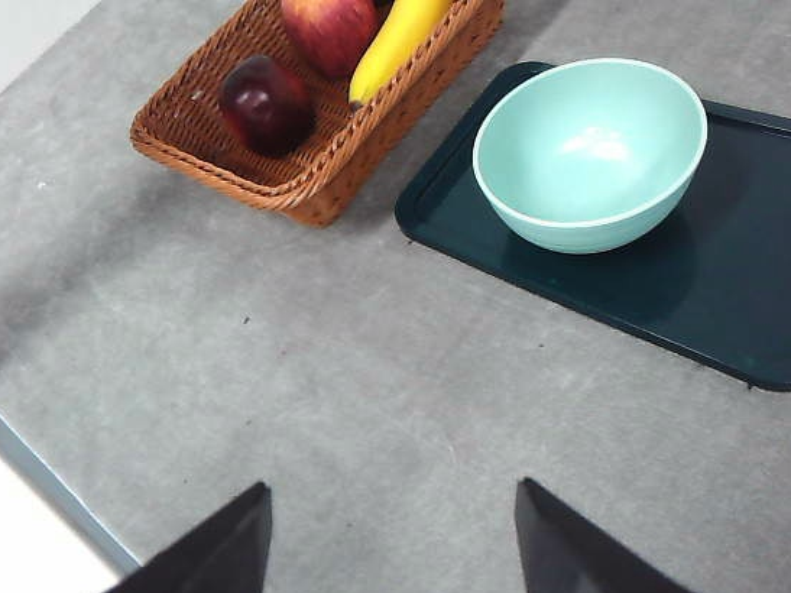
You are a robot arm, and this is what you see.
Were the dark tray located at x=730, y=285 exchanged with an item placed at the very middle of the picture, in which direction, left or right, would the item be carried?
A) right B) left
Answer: A
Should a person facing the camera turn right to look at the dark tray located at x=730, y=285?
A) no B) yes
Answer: A
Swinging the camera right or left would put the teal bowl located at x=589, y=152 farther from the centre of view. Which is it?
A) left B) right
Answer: A
